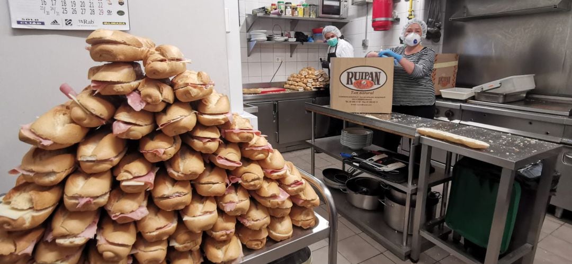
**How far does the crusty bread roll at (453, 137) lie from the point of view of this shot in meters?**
2.00m

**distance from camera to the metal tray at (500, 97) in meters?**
3.24m

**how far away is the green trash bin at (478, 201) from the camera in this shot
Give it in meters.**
2.07m

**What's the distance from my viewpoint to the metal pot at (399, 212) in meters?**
2.50m

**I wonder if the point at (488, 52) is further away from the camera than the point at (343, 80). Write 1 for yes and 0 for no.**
1

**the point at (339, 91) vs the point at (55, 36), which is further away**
the point at (339, 91)

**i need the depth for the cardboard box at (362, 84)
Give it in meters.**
2.60m

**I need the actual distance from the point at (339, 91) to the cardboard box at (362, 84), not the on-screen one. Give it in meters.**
0.18m

